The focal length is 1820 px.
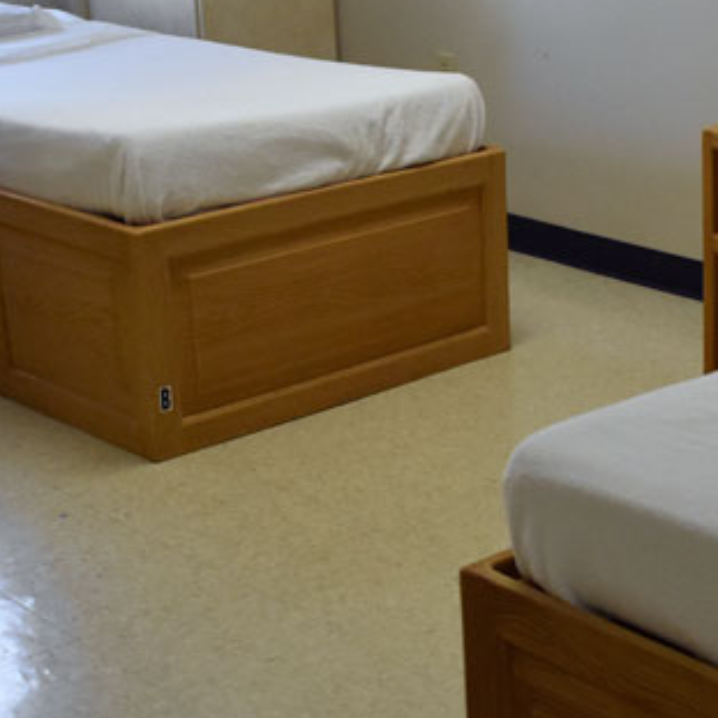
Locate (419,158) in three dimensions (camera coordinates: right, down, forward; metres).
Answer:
(0.12, -0.41, 3.76)

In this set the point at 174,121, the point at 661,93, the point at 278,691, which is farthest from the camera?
the point at 661,93

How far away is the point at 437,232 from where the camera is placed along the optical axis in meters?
3.80

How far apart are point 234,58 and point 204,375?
3.61 feet

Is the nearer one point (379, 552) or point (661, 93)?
point (379, 552)

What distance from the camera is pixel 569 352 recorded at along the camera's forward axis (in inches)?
155

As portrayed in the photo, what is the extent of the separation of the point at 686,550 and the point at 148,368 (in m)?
1.84

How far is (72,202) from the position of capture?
3525 millimetres

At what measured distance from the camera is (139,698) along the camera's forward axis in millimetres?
2550

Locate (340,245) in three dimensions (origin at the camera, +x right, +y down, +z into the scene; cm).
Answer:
(-4, -23, 366)

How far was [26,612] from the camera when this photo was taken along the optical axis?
2.83 metres

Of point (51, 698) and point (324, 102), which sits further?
point (324, 102)

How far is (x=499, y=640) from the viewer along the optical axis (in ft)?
6.21

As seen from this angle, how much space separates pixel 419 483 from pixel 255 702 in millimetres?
832

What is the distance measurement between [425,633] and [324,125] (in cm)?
127

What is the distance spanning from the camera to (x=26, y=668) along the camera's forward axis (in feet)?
8.71

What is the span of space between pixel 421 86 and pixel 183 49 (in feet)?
2.96

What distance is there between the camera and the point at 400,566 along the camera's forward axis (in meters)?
2.94

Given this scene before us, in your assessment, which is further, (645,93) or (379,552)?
(645,93)

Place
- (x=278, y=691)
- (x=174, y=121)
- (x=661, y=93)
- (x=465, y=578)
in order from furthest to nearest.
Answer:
(x=661, y=93), (x=174, y=121), (x=278, y=691), (x=465, y=578)

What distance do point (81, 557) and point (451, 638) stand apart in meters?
0.68

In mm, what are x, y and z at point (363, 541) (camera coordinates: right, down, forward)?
(7, 304, 3039)

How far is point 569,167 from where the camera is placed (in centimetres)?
452
